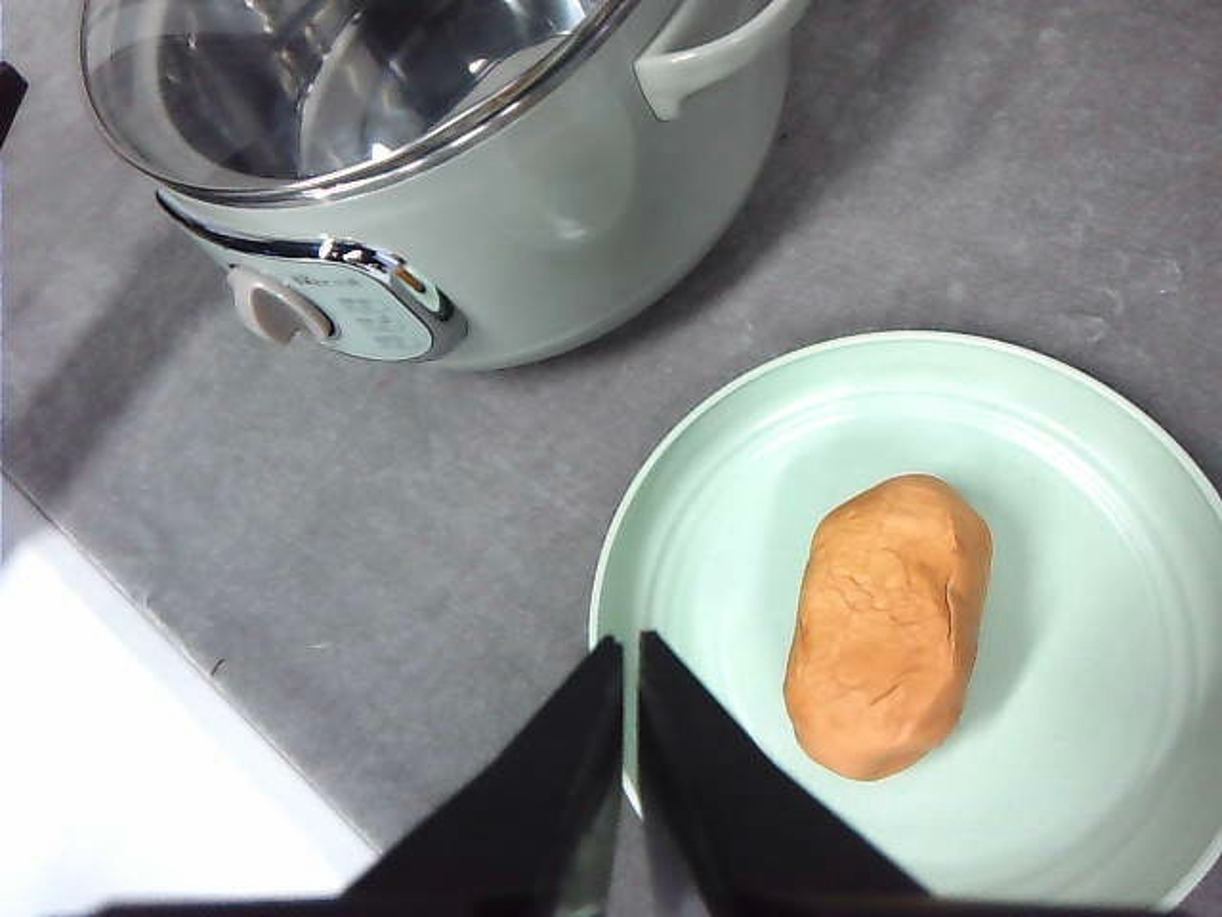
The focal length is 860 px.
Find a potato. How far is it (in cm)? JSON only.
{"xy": [892, 623], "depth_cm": 23.4}
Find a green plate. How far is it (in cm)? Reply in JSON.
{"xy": [1070, 440], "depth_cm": 28.5}
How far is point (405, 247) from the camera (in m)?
0.273
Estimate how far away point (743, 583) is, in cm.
31.2
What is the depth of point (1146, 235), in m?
0.312
